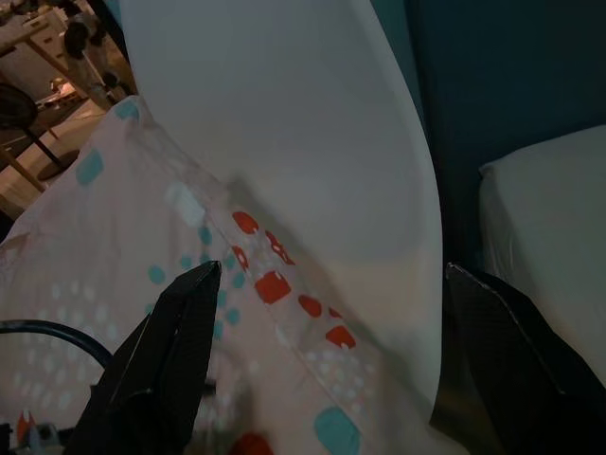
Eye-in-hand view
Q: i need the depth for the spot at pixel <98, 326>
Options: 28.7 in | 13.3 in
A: 13.3 in
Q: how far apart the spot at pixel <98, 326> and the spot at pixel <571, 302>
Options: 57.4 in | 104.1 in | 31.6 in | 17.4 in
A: 17.4 in
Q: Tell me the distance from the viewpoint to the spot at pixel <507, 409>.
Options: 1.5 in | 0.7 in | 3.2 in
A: 3.2 in
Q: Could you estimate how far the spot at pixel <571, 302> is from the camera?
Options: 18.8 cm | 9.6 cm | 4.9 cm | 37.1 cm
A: 37.1 cm
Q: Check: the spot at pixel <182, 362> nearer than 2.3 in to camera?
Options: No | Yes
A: No
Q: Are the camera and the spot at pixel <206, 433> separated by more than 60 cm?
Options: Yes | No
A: No
